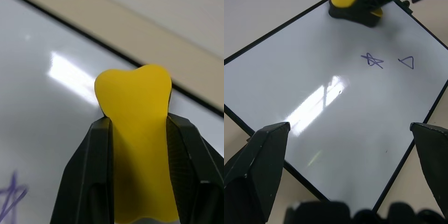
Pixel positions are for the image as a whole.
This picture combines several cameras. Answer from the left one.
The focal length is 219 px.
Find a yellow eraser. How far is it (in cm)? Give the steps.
Pixel: (136, 130)
Edges: (132, 70), (140, 218)
Apparent size = √((140 − 132)² + (218 − 70)²) = 148 px
True size ≈ 6.5 cm
Distance from the camera = focal length × true size ÷ apparent size = 219 × 6.5 ÷ 148 = 9.6 cm
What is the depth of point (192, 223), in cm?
6.8
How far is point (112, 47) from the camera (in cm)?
13.5
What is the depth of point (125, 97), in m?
0.099
